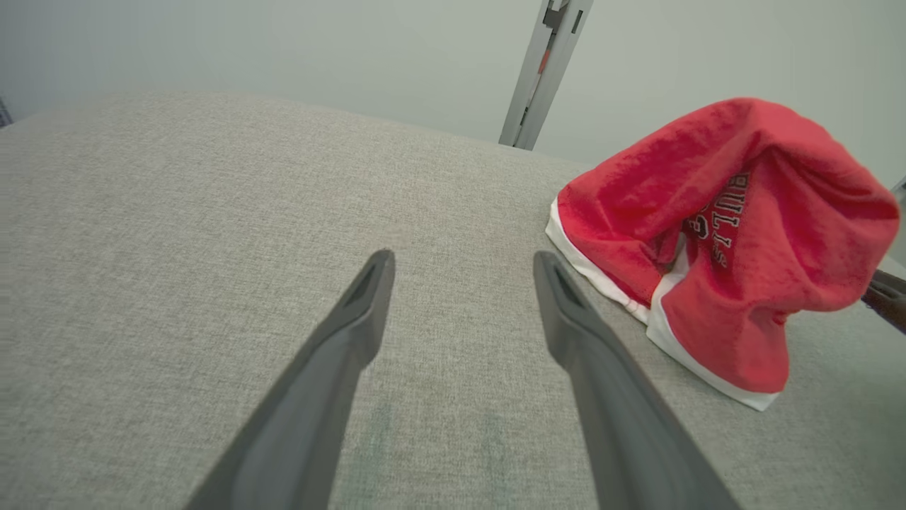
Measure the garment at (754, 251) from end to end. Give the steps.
Real span ~ 12.7 cm
Endpoints: (636, 143), (822, 312)
Apparent span = sqrt((822 - 636)**2 + (312 - 143)**2) = 251 px
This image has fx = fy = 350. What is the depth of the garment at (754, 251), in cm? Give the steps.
Depth = focal length * real span / apparent span = 350 * 12.7 / 251 = 17.7 cm
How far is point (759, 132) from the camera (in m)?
0.161
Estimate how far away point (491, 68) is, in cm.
61.2
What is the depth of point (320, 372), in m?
0.067
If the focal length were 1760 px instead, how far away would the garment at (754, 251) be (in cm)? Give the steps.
Depth = focal length * real span / apparent span = 1760 * 12.7 / 251 = 89.1 cm
